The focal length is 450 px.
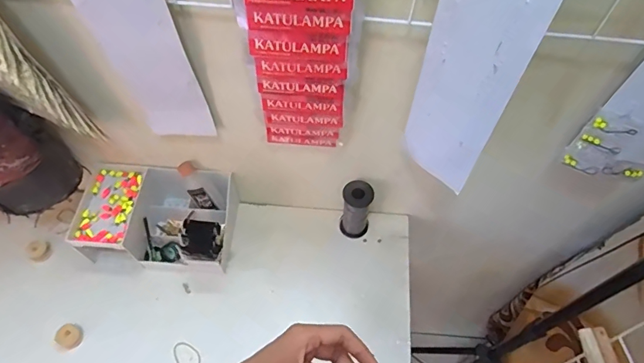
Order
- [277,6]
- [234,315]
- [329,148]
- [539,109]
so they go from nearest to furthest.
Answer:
[277,6]
[539,109]
[329,148]
[234,315]

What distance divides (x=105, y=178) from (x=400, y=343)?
0.544m

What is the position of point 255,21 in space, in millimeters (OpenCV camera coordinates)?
(-64, -153, 427)

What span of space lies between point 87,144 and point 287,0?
463mm

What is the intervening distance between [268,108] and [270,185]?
0.834 ft

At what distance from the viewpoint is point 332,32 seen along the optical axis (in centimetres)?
43.2

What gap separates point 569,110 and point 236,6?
40.1 cm

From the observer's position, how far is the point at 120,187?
0.733 m

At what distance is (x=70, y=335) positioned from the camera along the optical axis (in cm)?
67.3

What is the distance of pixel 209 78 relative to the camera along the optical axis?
54.8 cm

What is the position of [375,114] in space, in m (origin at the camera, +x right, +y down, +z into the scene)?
(0.072, -0.091, 0.601)

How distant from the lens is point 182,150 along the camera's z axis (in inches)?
27.36

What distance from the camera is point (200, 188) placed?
2.401 feet

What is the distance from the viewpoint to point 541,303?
2.857ft

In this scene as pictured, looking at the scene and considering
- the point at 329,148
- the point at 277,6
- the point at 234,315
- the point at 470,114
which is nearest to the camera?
the point at 277,6

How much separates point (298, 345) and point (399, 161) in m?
0.347

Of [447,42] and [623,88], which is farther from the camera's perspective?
[623,88]

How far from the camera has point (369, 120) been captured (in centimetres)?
61.4

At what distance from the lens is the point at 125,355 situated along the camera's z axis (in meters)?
0.706

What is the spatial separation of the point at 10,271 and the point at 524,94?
2.723 feet

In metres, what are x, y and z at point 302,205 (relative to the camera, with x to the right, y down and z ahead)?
(-0.036, 0.043, 0.806)

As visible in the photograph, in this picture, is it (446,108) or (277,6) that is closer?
(277,6)

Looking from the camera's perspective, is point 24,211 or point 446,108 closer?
point 446,108
